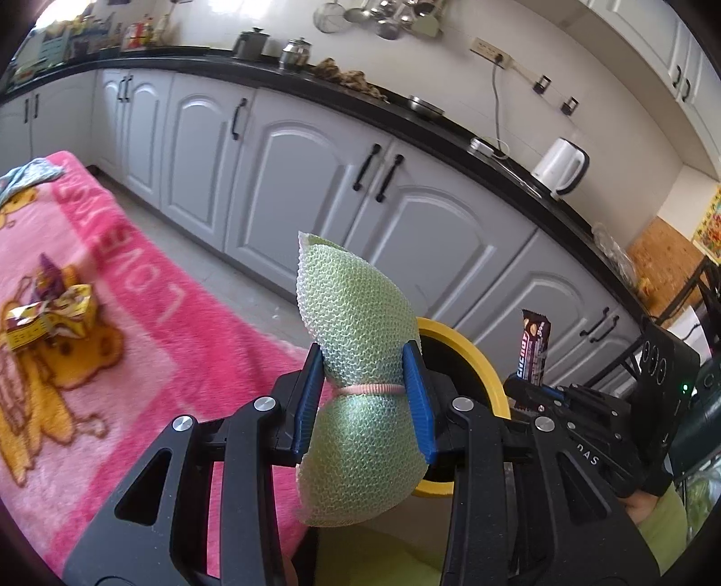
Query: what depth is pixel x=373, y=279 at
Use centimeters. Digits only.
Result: 12.4
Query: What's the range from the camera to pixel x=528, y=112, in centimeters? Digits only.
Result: 79.3
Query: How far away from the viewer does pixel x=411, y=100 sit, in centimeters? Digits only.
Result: 81.4
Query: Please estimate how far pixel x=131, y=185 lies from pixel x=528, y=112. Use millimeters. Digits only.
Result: 1767
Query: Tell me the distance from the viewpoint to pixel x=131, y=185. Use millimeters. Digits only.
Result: 910
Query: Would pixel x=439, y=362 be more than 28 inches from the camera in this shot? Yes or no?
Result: No.
